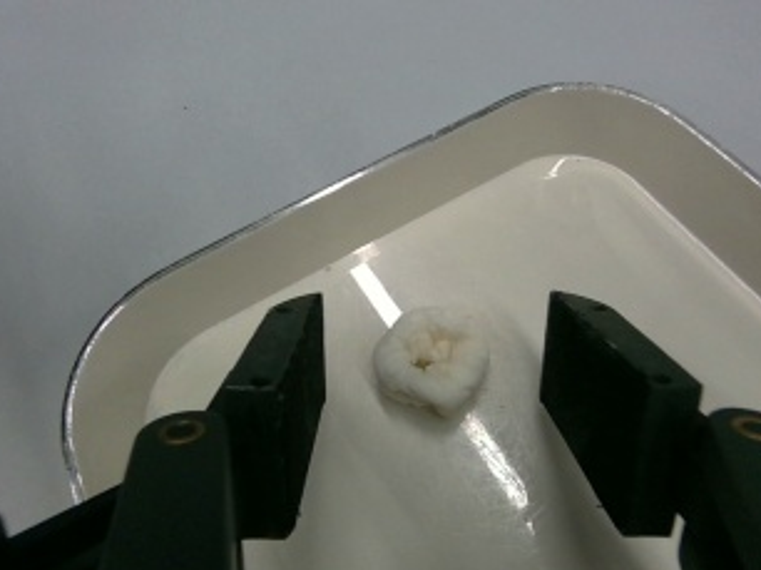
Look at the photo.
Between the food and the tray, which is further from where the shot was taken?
tray
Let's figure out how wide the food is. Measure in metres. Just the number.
0.022
